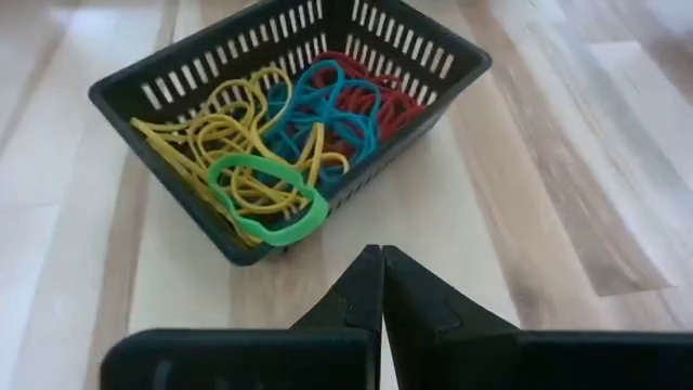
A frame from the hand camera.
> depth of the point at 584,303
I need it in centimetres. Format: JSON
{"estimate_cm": 17.0}
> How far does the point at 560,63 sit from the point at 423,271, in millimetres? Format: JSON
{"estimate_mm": 249}
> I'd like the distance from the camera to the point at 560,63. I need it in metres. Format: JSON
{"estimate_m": 0.256}
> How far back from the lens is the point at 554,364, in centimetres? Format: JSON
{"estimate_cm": 3.6}
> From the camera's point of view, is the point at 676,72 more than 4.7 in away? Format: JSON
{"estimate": true}
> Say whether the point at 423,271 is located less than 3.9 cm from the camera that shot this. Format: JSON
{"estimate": false}
